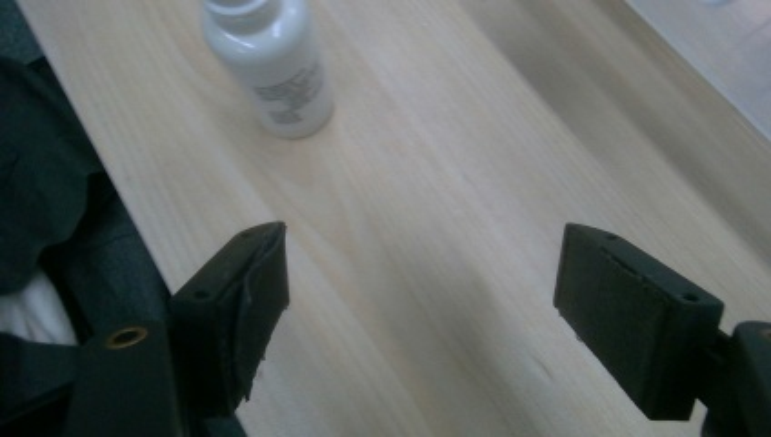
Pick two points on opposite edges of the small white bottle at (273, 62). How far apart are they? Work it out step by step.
Actual size ≈ 2.6 cm
Edge pixels: (234, 74), (318, 50)
Size in pixels = √((318 - 234)² + (74 - 50)²) = 87 px
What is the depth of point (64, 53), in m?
0.16
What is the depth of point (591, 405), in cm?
13.0
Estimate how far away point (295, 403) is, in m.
0.13
